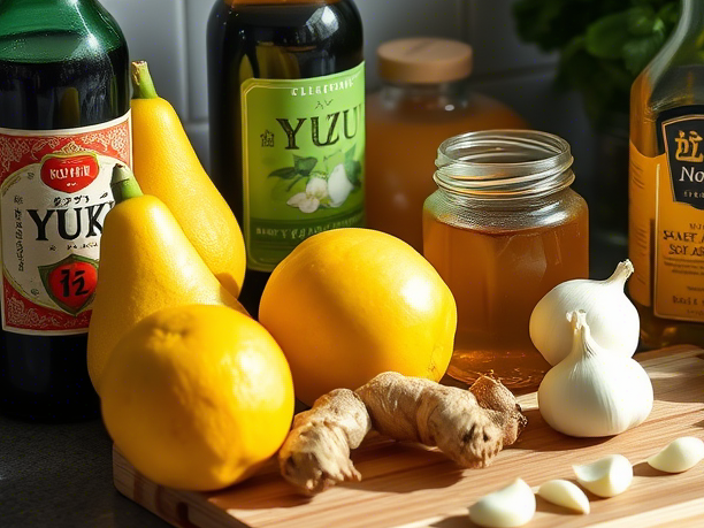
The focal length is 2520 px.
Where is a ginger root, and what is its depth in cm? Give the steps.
Position in the image: (399, 420)
Edges: (280, 451), (518, 406)
Size in pixels = √((518 - 280)² + (451 - 406)²) = 242 px
Actual size ≈ 10.2 cm
Distance from the camera = focal length × actual size / size in pixels = 2520 × 10.2 / 242 = 106.2 cm
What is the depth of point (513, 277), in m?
1.176
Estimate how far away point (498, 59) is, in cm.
142.9
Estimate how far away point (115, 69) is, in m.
1.123
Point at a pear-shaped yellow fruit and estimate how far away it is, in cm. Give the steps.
Position in the image: (184, 182)
Edges: (132, 64), (238, 293)
Size in pixels = √((238 - 132)² + (293 - 64)²) = 252 px
Actual size ≈ 11.6 cm
Distance from the camera = focal length × actual size / size in pixels = 2520 × 11.6 / 252 = 116.0 cm
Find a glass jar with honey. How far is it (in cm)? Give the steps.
Position in the image: (503, 245)
Edges: (498, 376), (510, 129)
Size in pixels = √((510 - 498)² + (376 - 129)²) = 247 px
Actual size ≈ 11.6 cm
Distance from the camera = focal length × actual size / size in pixels = 2520 × 11.6 / 247 = 118.3 cm
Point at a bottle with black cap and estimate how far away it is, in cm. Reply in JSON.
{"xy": [40, 139], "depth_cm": 110.4}
